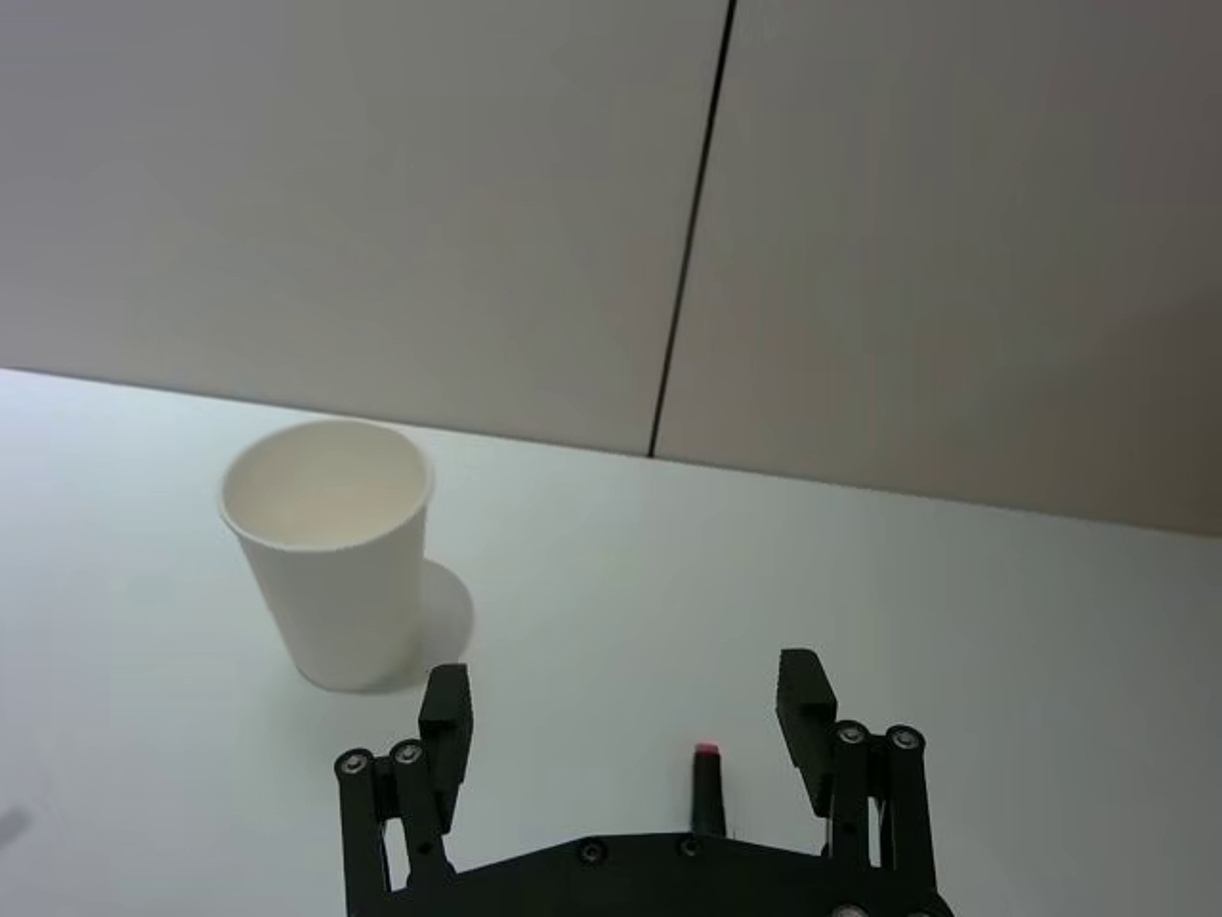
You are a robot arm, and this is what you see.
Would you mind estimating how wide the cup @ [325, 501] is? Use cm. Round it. 8cm.
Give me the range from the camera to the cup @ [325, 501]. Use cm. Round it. 37cm.
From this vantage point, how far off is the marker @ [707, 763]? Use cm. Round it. 35cm.
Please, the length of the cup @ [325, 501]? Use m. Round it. 0.13m.
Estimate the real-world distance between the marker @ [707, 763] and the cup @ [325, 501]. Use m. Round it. 0.22m.
